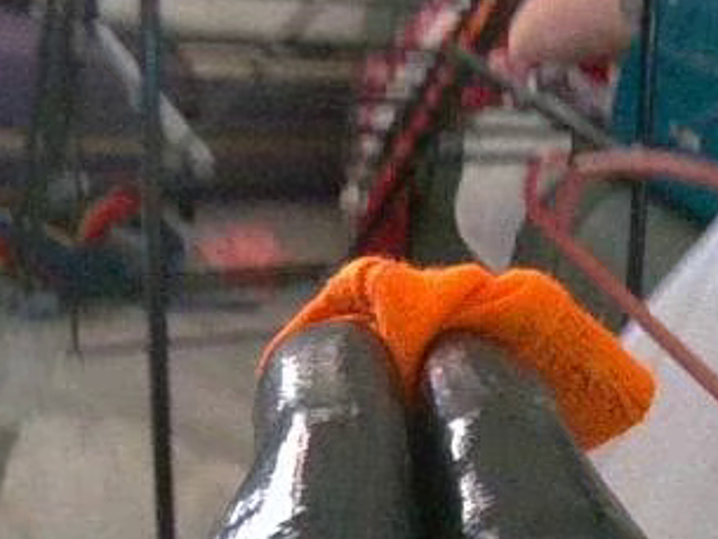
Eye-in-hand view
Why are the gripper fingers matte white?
They aren't, they're shiny and dark.

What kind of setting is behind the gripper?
A blurry, cluttered indoor space

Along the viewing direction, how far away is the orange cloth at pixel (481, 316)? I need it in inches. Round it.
4 inches

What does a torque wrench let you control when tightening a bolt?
How much torque is applied

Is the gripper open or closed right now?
It looks closed, with the two fingers nearly together at the tips.

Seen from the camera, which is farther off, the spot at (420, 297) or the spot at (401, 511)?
the spot at (420, 297)

